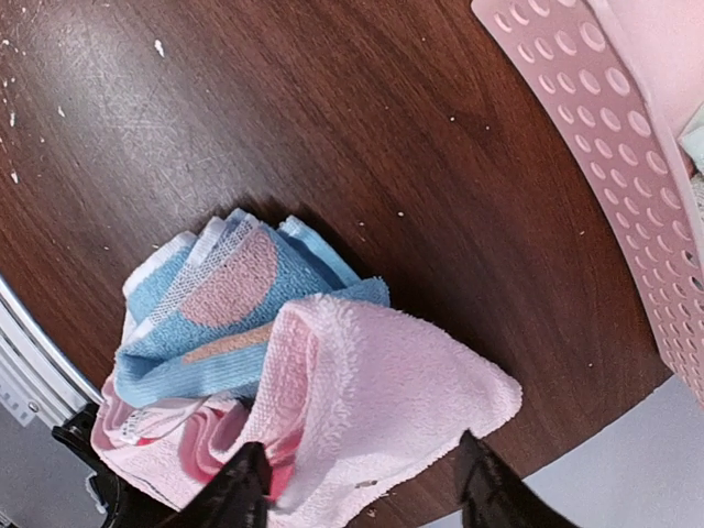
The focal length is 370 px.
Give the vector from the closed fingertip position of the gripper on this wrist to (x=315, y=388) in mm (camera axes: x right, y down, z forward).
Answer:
(-14, -17, 15)

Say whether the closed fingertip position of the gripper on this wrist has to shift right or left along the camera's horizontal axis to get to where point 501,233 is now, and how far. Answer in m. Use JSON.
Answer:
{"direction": "right", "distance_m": 0.067}

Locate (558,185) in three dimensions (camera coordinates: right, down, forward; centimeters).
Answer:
(9.8, -3.7, 16.1)

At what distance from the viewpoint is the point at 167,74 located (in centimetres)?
13.6

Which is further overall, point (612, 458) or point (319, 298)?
point (612, 458)

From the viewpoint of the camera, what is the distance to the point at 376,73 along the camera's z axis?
14.1cm

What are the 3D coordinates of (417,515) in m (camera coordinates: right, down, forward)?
(0.050, 0.212, 0.260)

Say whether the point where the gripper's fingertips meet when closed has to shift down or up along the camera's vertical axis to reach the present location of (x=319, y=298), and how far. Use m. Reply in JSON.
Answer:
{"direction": "up", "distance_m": 0.043}

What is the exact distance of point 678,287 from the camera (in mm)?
132

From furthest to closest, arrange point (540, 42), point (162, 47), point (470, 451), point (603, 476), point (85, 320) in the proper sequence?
point (603, 476), point (85, 320), point (162, 47), point (540, 42), point (470, 451)

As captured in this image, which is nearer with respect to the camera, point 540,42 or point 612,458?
point 540,42

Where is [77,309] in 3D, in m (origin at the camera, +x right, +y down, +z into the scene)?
(-0.166, 0.028, 0.176)

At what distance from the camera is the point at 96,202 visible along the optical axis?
0.507 ft

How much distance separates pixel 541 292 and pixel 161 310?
7.21 inches

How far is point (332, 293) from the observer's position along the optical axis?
0.494ft

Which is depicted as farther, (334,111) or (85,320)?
(85,320)

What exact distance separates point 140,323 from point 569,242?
0.206 metres

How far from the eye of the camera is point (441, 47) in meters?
0.138

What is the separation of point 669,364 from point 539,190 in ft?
0.607

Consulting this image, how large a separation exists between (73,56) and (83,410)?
0.744 feet

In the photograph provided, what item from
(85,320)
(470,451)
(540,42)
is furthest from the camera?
(85,320)

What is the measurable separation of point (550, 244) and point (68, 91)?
0.840 ft

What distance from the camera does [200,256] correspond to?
0.138 m

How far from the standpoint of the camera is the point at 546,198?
0.163m

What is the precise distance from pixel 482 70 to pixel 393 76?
0.040m

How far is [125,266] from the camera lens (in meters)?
0.168

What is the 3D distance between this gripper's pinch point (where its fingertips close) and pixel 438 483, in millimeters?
198
